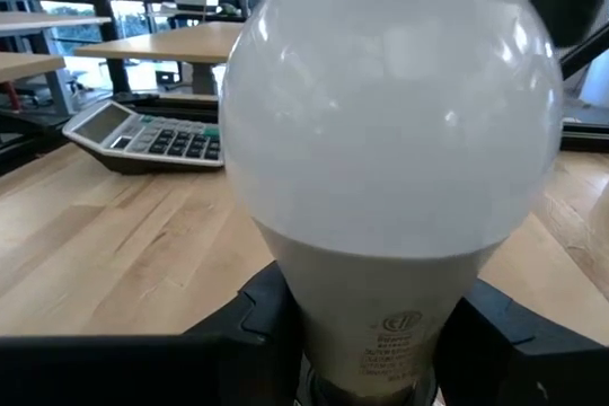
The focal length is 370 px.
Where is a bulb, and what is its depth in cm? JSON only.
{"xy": [390, 118], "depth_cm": 5.3}
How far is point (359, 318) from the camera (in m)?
0.07
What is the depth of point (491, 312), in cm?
6.8
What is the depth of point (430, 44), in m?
0.05
